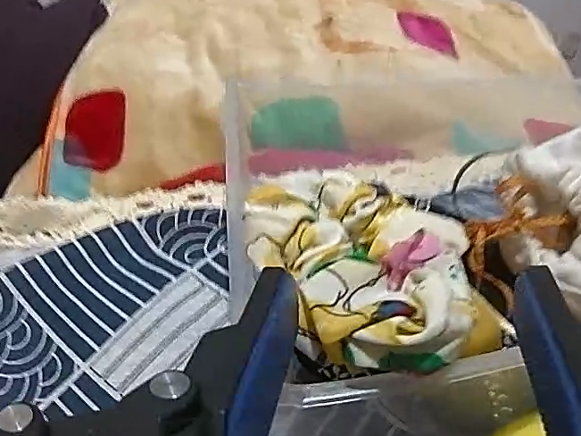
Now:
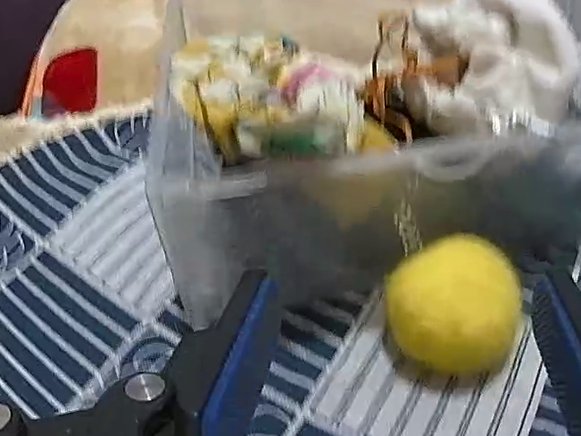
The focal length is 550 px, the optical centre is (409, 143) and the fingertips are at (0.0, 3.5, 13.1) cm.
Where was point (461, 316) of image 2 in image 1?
out of view
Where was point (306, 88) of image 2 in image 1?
[426, 277]
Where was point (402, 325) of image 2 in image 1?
out of view
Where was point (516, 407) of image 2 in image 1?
out of view
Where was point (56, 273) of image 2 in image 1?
[98, 402]
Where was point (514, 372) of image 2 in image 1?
out of view
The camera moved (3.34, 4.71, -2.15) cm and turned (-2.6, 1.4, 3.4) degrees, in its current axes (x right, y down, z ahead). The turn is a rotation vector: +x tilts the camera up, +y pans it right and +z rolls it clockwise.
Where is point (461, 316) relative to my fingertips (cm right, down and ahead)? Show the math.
Same point in image 1: out of view, so can't triangulate
Depth by eye ≈ 16.7 cm
Right of the camera ≈ 1.7 cm
Down from the camera ≈ 5.4 cm
From the fingertips = (right, down, depth) - fingertips = (1.7, 5.4, 16.7) - (0.0, 3.5, 13.1) = (1.7, 1.9, 3.6) cm
Between the fingers? no
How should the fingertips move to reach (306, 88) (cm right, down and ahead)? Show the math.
Same point in image 1: (426, 277)
Lens distortion: small
Without the rotation = (426, 277) rotated by (2.6, -1.4, -3.4) degrees = (420, 250)
Parallax in y = 250 - 88 = 162 px
Pixels from centre = 250 - 143 = 107 px
Depth = (focal length × move down - pixels from centre × move ahead) / parallax = (550 × 4.71 - 107 × (-2.15)) / 162 = (2590.5 - (-230.05)) / 162 = 2820.55 / 162 = 17.4 cm
Right of the camera = (x - centre x) × depth / focal length = (306 - 409) × 17.4 / 550 = -3.3 cm
Down from the camera = (y - centre y) × depth / focal length = (88 - 143) × 17.4 / 550 = -1.7 cm
From the fingertips = (right, down, depth) - fingertips = (-3.3, -1.7, 17.4) - (0.0, 3.5, 13.1) = (-3.3, -5.2, 4.3) cm
Between the fingers? no
